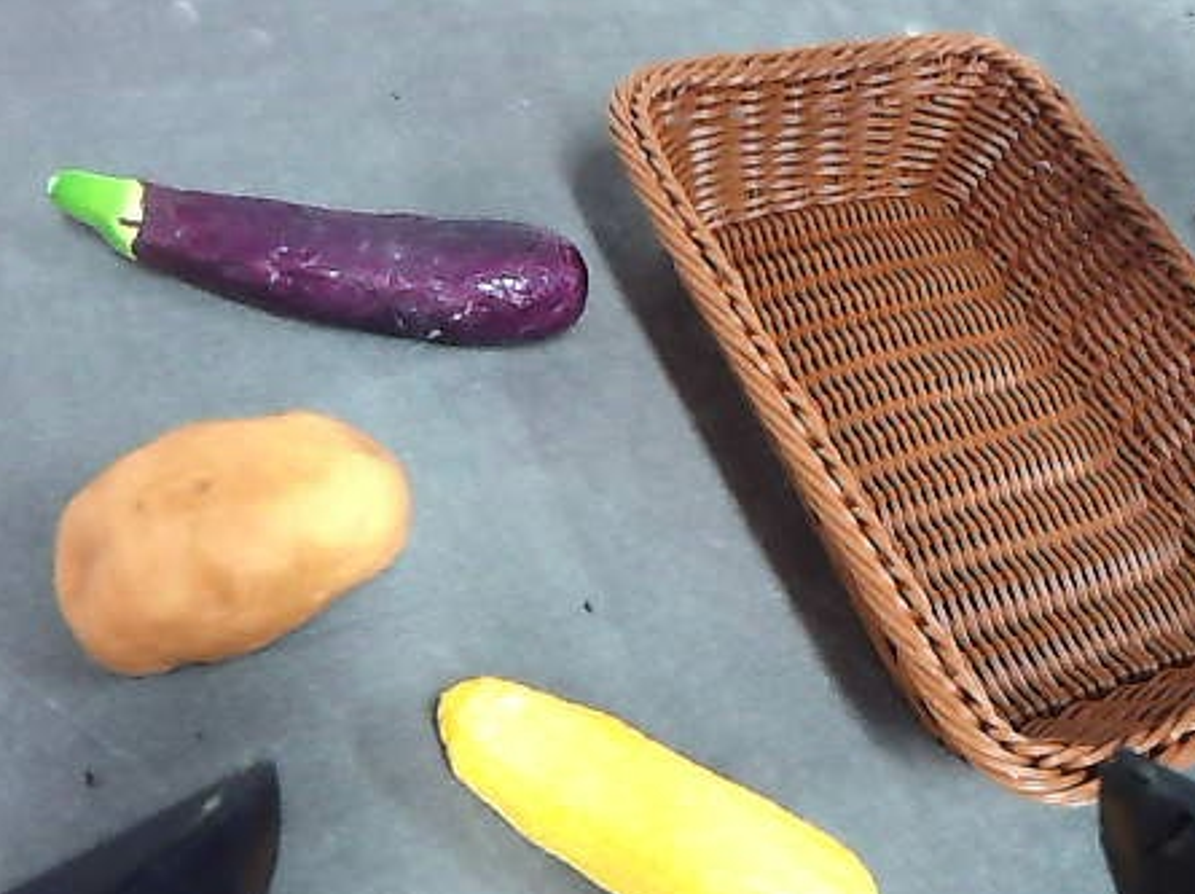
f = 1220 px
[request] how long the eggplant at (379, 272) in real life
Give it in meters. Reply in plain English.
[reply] The object referred to as the eggplant at (379, 272) is roughly 0.157 m long.
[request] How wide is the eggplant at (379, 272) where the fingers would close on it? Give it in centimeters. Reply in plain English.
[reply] The true width of the eggplant at (379, 272) is 3.7 cm.
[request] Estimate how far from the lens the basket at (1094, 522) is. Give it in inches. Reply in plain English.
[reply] The basket at (1094, 522) sits 17.6 in from the camera.
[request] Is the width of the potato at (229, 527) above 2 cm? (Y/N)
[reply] Y
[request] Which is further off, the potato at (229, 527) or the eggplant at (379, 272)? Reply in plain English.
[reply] In terms of distance to the camera, between the potato at (229, 527) and the eggplant at (379, 272) the larger belongs to the eggplant.
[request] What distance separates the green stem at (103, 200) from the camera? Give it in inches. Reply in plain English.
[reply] The camera is separated from the green stem at (103, 200) by 15.6 in.
